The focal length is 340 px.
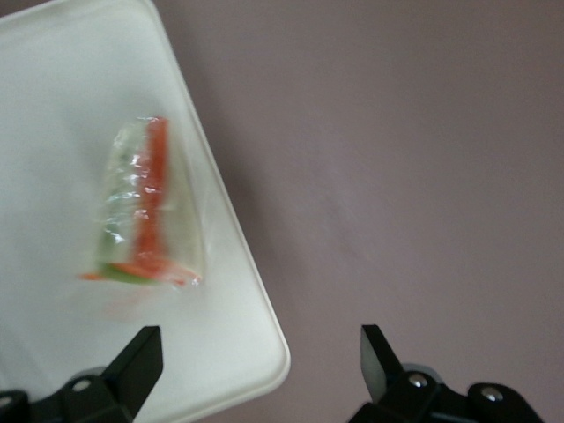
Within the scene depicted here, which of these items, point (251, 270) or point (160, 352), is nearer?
point (160, 352)

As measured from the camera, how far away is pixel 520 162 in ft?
1.05

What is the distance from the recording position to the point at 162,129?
0.29 meters

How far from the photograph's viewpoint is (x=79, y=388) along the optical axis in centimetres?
9.3

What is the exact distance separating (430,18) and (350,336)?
303 mm

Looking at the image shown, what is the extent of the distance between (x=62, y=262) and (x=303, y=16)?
0.30m

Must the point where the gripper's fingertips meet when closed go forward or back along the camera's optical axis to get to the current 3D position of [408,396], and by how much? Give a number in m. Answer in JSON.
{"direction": "back", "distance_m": 0.067}

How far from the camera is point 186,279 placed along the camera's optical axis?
30.8cm

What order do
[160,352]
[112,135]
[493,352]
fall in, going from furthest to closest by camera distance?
[493,352] → [112,135] → [160,352]

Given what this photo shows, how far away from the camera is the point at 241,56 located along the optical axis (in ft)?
0.96

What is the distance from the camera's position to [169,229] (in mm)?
291

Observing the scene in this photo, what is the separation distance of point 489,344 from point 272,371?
220mm

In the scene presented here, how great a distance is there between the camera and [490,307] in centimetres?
33.6

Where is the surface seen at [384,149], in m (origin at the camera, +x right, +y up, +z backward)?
(0.091, 0.057, -0.311)

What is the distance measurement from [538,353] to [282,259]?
0.28 m

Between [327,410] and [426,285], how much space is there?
0.519 ft

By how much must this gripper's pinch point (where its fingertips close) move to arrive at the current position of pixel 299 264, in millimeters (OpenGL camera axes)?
(22, 4, -162)

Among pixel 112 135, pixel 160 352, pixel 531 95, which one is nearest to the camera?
pixel 160 352

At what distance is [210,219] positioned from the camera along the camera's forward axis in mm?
305

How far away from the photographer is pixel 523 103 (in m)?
0.32

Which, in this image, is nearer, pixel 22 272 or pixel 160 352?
pixel 160 352

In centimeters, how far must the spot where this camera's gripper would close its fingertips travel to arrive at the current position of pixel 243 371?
19.6

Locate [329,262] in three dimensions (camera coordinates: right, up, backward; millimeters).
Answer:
(40, -47, -319)

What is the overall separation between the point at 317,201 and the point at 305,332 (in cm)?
12.7

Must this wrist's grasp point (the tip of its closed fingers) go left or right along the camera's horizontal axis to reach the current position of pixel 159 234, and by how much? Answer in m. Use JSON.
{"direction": "left", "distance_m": 0.095}

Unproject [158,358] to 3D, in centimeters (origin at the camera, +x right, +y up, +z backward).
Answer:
(-5.2, -6.0, -13.7)
